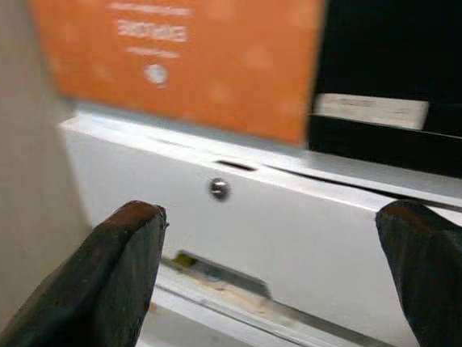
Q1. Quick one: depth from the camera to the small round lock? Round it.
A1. It's about 0.31 meters away.

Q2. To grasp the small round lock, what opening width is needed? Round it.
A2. I'd put it at 0.02 meters.

